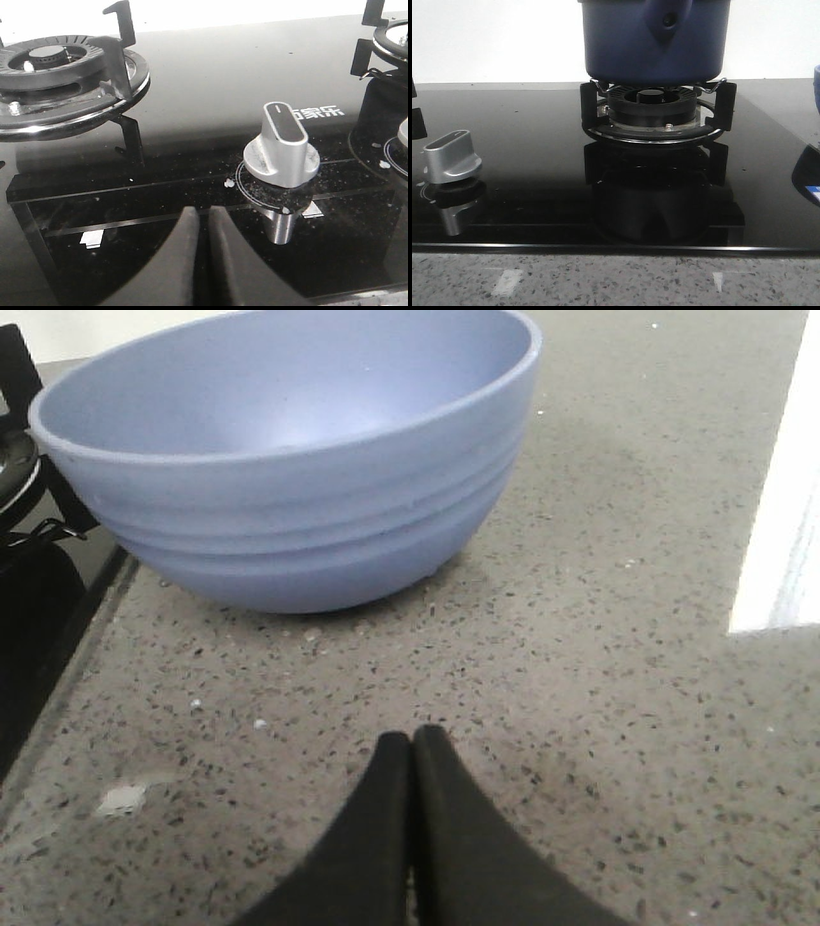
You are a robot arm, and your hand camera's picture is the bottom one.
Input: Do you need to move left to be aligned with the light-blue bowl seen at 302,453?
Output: yes
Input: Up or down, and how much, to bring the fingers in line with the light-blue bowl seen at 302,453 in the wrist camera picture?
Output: up by 54 millimetres
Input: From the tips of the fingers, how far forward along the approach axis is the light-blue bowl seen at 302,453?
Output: 37 millimetres
